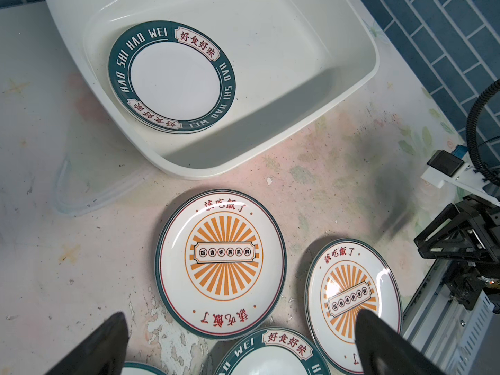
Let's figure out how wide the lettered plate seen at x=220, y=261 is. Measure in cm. 17.8cm.
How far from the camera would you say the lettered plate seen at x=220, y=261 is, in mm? 322mm.
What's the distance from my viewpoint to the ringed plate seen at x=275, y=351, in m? 0.306m.
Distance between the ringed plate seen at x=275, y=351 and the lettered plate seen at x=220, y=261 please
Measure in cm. 13.0cm.
